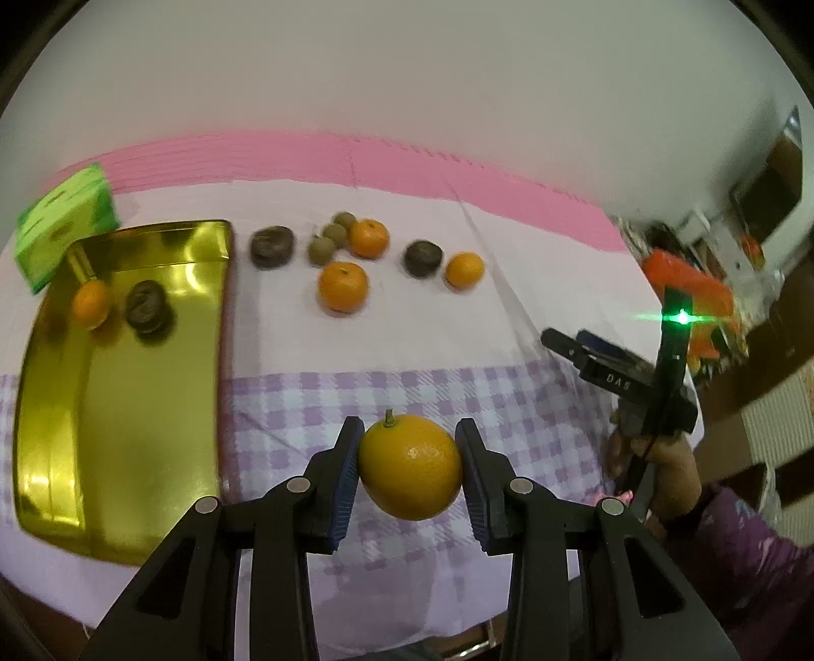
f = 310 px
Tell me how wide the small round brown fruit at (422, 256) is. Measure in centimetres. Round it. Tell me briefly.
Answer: In reality, the small round brown fruit at (422, 256) is 4 cm wide.
